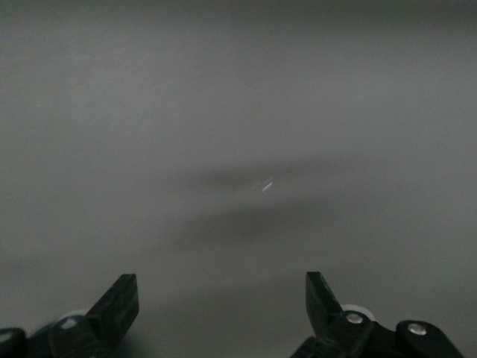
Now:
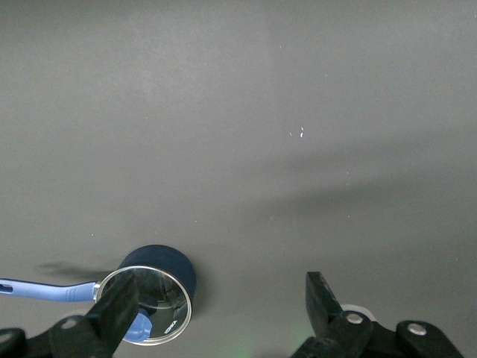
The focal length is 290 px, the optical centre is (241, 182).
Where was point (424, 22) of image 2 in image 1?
[390, 83]
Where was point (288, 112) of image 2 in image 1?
[253, 160]
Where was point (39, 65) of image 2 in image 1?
out of view
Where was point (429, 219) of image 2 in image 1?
[386, 276]
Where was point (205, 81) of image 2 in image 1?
[158, 116]
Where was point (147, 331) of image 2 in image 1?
out of view
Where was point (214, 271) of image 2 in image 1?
[152, 343]
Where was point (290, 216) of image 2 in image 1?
[248, 276]
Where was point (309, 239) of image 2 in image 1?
[267, 301]
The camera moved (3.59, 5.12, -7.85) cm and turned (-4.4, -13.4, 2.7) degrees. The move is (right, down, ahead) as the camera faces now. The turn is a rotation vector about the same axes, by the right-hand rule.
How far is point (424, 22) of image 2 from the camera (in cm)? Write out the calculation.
Match in image 1: (390, 83)
Lens distortion: small
With the camera's turn undone = (390, 83) rotated by (4.4, 13.4, -2.7) degrees = (490, 27)
Shift in x = 490 − 424 = 66 px
Pixels from centre = 490 − 241 = 249 px
Depth = (focal length × move right − pixels from centre × move ahead) ÷ shift = (290 × 3.59 − 249 × (-7.85)) ÷ 66 = (1041.1 − (-1954.65)) ÷ 66 = 2995.75 ÷ 66 = 45.4 cm
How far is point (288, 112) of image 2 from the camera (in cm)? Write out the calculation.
Match in image 1: (253, 160)
Lens distortion: small
With the camera's turn undone = (253, 160) rotated by (4.4, 13.4, -2.7) degrees = (322, 134)
Shift in x = 322 − 288 = 34 px
Pixels from centre = 322 − 241 = 81 px
Depth = (focal length × move right − pixels from centre × move ahead) ÷ shift = (290 × 3.59 − 81 × (-7.85)) ÷ 34 = (1041.1 − (-635.85)) ÷ 34 = 1676.95 ÷ 34 = 49.3 cm
